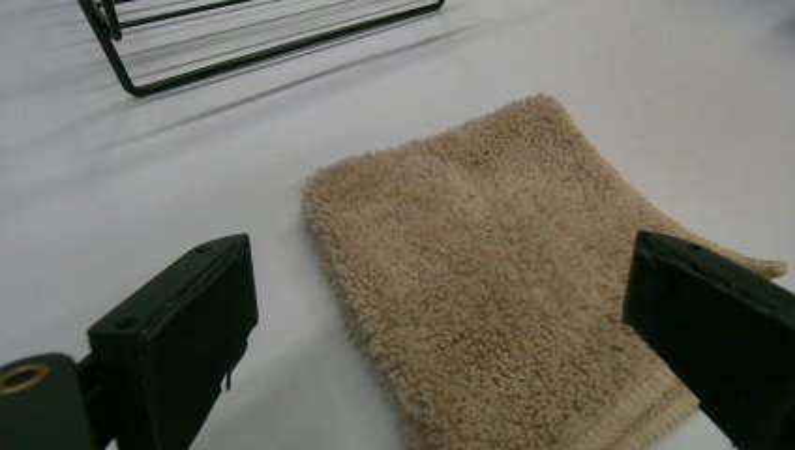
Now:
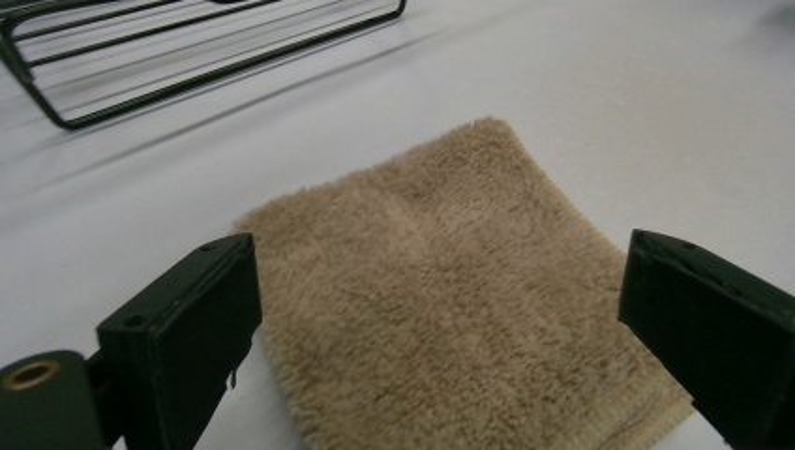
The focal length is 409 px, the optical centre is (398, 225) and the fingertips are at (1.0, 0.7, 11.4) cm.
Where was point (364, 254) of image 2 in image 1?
[432, 211]
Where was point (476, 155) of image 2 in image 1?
[529, 128]
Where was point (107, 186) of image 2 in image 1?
[176, 148]
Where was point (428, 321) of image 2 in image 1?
[497, 274]
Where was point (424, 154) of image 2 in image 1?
[481, 126]
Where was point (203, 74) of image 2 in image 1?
[260, 50]
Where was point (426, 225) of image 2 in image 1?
[486, 190]
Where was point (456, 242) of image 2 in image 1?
[516, 206]
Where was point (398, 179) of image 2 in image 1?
[457, 147]
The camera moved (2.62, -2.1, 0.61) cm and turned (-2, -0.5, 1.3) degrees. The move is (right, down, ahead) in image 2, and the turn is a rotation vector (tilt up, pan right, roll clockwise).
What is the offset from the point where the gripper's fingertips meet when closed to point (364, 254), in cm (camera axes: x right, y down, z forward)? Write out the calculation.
Match in image 1: (432, 211)
Lens distortion: small
Without the rotation = (432, 211) rotated by (2, 0.5, -1.3) degrees = (435, 196)
Shift in x = 435 - 364 = 71 px
Pixels from centre = 435 - 398 = 37 px
Depth = (focal length × move right - pixels from centre × move ahead) / shift = (409 × 2.62 - 37 × 0.61) / 71 = (1071.58 - 22.57) / 71 = 1049.01 / 71 = 14.8 cm
Right of the camera = (x - centre x) × depth / focal length = (364 - 398) × 14.8 / 409 = -1.2 cm
Down from the camera = (y - centre y) × depth / focal length = (254 - 225) × 14.8 / 409 = 1.0 cm
Offset = (right, down, depth) - fingertips = (-1.2, 1.0, 14.8) - (1.0, 0.7, 11.4) = (-2.2, 0.3, 3.4) cm
Would the fingertips close on that exact spot? no
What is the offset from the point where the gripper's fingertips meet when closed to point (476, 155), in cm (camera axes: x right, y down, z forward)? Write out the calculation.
Match in image 1: (529, 128)
Lens distortion: small
Without the rotation = (529, 128) rotated by (2, 0.5, -1.3) degrees = (532, 109)
Shift in x = 532 - 476 = 56 px
Pixels from centre = 532 - 398 = 134 px
Depth = (focal length × move right - pixels from centre × move ahead) / shift = (409 × 2.62 - 134 × 0.61) / 56 = (1071.58 - 81.74) / 56 = 989.84 / 56 = 17.7 cm
Right of the camera = (x - centre x) × depth / focal length = (476 - 398) × 17.7 / 409 = 3.4 cm
Down from the camera = (y - centre y) × depth / focal length = (155 - 225) × 17.7 / 409 = -3.0 cm
Offset = (right, down, depth) - fingertips = (3.4, -3.0, 17.7) - (1.0, 0.7, 11.4) = (2.4, -3.7, 6.3) cm
Would the fingertips close on that exact spot? no
